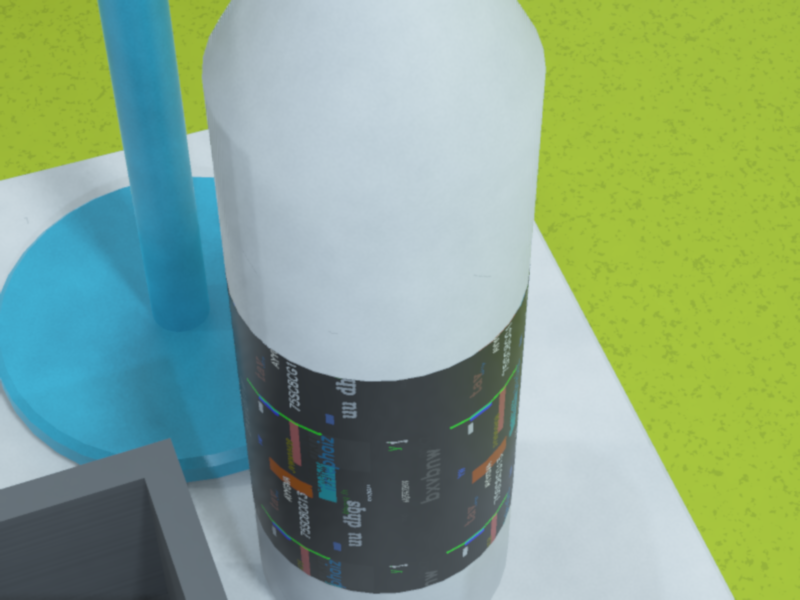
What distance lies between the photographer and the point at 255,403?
0.542m

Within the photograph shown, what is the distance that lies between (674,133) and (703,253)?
18.1 centimetres

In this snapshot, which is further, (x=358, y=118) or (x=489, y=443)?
(x=489, y=443)

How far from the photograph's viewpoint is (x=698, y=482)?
70.36 inches

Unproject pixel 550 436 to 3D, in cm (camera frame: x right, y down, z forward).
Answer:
(5.6, 5.1, 67.7)

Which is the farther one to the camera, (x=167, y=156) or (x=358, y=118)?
(x=167, y=156)

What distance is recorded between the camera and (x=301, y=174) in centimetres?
44.2

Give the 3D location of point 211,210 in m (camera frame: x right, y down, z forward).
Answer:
(-0.075, -0.036, 0.730)

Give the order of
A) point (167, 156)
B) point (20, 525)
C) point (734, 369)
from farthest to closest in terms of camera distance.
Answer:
point (734, 369) > point (167, 156) > point (20, 525)

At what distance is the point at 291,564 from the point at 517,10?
0.724 ft

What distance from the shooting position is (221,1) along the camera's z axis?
7.325 feet

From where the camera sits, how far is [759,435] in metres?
1.822

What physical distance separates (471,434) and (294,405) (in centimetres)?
5.4

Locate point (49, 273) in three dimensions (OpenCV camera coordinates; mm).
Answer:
(-136, -10, 710)

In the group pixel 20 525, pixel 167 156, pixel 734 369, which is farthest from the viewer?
pixel 734 369

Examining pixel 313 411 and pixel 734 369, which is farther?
pixel 734 369

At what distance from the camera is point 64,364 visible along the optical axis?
26.83 inches

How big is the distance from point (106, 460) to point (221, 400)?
95 mm

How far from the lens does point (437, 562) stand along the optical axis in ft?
1.909

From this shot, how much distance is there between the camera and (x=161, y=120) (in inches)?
23.83

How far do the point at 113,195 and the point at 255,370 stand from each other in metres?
0.231

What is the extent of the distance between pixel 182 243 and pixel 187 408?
62 millimetres

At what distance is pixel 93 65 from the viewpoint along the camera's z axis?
7.095 ft
